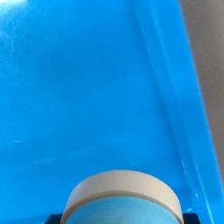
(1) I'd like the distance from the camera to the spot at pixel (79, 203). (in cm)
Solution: roughly 13.0 centimetres
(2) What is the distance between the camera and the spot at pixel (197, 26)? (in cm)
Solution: roughly 17.4 centimetres
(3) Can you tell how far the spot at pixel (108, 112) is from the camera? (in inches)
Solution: roughly 8.2 inches
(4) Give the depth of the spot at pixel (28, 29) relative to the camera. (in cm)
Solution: roughly 19.1 centimetres
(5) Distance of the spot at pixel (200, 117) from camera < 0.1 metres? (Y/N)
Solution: N
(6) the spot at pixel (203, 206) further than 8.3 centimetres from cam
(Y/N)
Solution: Y
